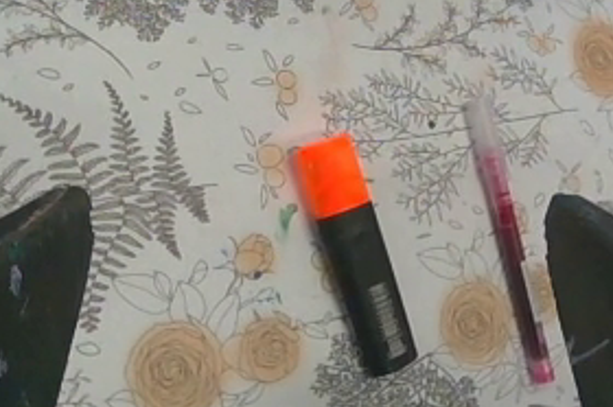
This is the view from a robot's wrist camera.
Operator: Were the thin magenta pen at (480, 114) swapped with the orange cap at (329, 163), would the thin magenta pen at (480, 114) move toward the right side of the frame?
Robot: no
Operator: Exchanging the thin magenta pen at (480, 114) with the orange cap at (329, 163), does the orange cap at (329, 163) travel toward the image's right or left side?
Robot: right
